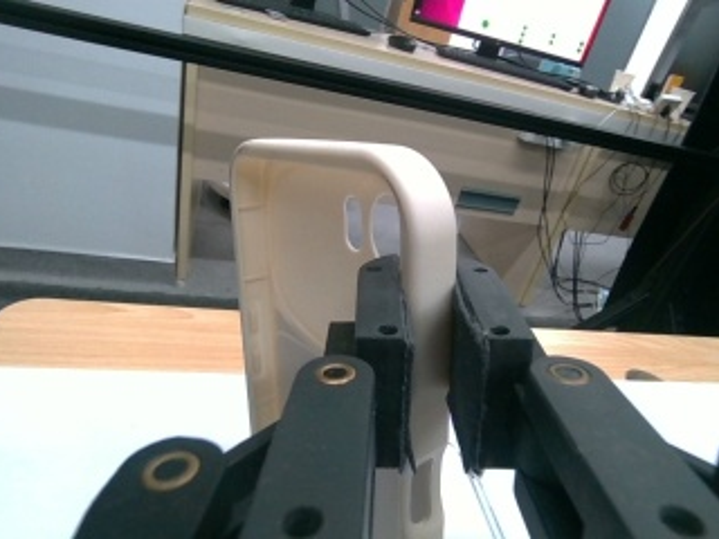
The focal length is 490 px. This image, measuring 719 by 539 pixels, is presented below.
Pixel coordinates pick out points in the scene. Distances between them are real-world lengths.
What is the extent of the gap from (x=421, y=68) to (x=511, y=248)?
82.6 cm

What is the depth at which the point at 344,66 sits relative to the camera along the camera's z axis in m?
1.220

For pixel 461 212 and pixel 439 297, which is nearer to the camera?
pixel 439 297

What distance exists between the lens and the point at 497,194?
5.000ft

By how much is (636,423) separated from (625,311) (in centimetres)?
158.9

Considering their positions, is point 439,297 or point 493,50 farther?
point 493,50

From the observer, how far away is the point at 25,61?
1.078 metres

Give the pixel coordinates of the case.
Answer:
(324,270)

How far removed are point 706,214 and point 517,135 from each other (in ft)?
1.770

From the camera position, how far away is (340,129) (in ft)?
4.342

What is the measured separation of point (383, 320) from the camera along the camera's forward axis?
0.085 meters

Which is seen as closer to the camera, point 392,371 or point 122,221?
point 392,371

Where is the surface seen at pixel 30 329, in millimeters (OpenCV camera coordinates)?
(-231, 42, 348)

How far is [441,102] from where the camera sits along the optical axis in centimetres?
100.1

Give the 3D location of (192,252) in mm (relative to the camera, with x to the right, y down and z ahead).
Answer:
(-541, -55, 1596)

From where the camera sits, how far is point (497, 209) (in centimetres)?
155.6

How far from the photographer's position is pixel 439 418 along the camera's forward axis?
0.099 meters

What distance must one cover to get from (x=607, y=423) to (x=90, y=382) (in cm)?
30.7
